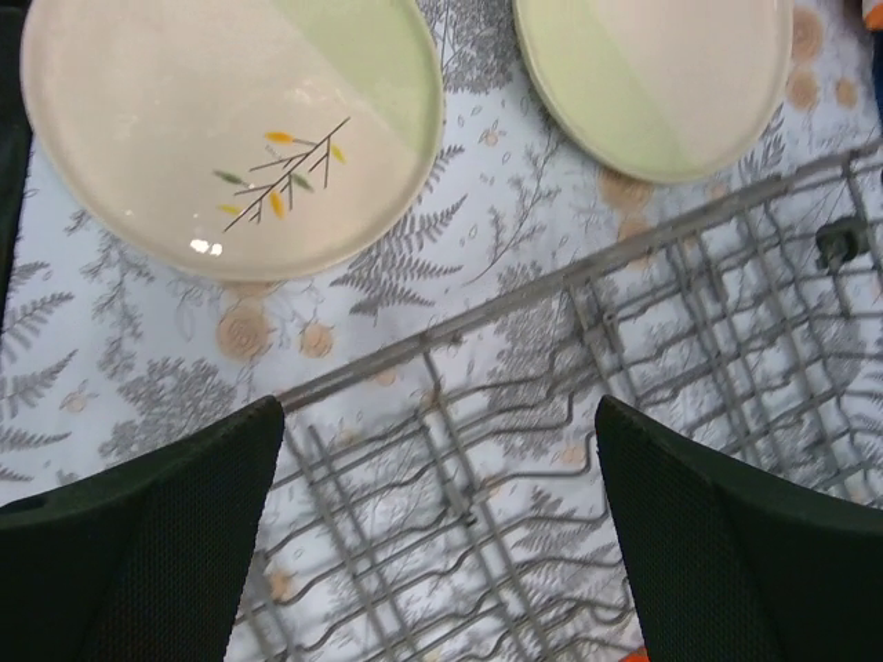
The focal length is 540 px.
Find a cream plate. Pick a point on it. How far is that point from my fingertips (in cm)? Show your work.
Where the fingertips would meet: pixel (436, 407), depth: about 14.9 cm
Cream plate: pixel (250, 138), depth: about 29.1 cm
Forward = object depth - fingertip depth = 29.1 - 14.9 = 14.2 cm
Right of the fingertips: about -10.2 cm
Down from the fingertips: about -12.6 cm
Total distance = sqrt(forward^2 + right^2 + down^2) = sqrt(14.2^2 + (-10.2)^2 + (-12.6)^2) = 21.6 cm
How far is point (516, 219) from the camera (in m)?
0.334
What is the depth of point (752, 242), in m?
0.367
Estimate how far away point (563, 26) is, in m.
0.341
